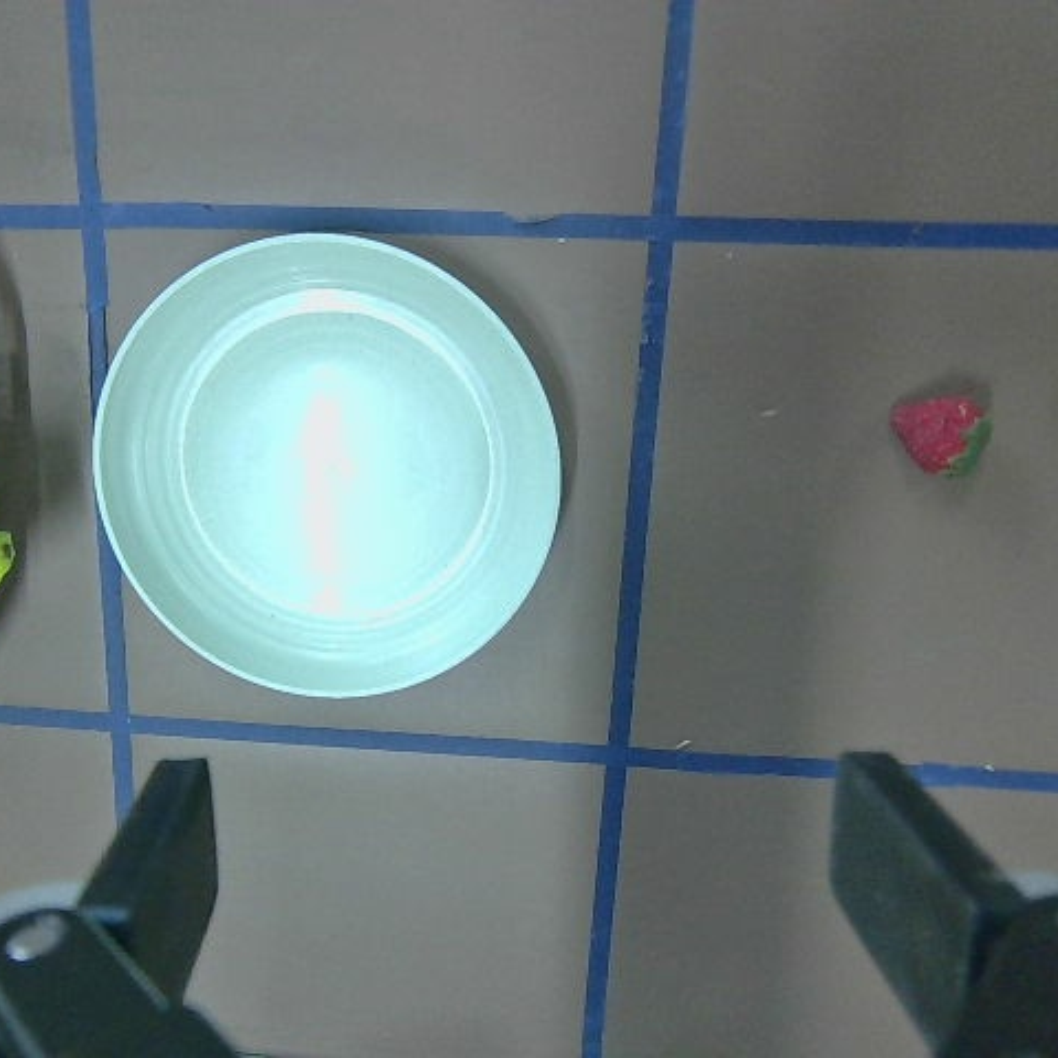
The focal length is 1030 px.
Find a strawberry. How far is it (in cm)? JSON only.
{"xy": [942, 430], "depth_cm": 40.3}
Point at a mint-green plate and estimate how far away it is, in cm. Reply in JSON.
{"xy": [329, 468], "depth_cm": 44.8}
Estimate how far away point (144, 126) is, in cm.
42.5
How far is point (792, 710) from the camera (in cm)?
46.6
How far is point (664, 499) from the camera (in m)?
0.446
